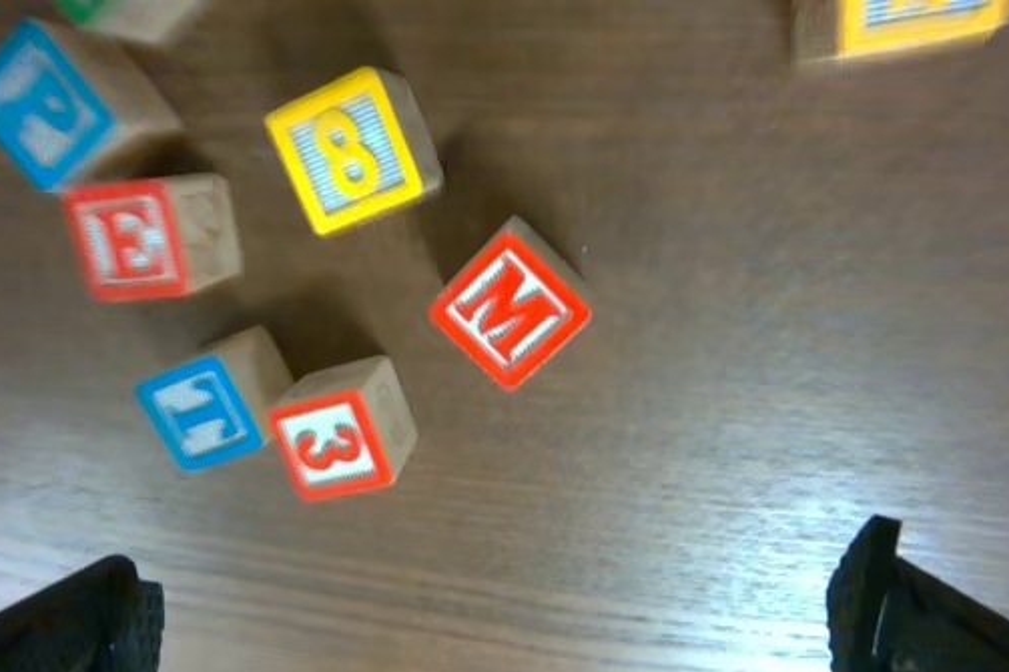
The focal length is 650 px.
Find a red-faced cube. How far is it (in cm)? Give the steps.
Pixel: (512, 307)
Endpoints: (468, 262), (558, 348)
Size in pixels = √((558 - 468)² + (348 - 262)²) = 124 px
True size ≈ 3.1 cm
Depth = focal length × true size / size in pixels = 650 × 3.1 / 124 = 16.2 cm
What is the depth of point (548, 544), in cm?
21.9
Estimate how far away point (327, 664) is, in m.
0.252
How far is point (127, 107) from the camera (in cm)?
16.9
